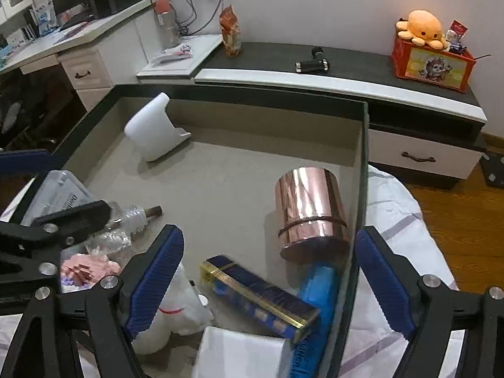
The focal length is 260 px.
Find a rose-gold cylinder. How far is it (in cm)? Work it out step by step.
Position in the image: (310, 205)
Opposite edges: (304, 167), (317, 260)
Size in pixels = √((317 - 304)² + (260 - 167)²) = 94 px
True size ≈ 6.1 cm
Depth = focal length · true size / size in pixels = 260 · 6.1 / 94 = 16.9 cm
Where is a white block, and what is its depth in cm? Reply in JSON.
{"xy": [243, 365], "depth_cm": 10.3}
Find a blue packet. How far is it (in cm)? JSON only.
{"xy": [317, 299], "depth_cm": 13.9}
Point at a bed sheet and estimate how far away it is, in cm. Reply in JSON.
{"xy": [419, 245], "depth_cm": 16.8}
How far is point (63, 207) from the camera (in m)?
0.16
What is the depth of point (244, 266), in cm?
17.4
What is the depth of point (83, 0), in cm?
95.4
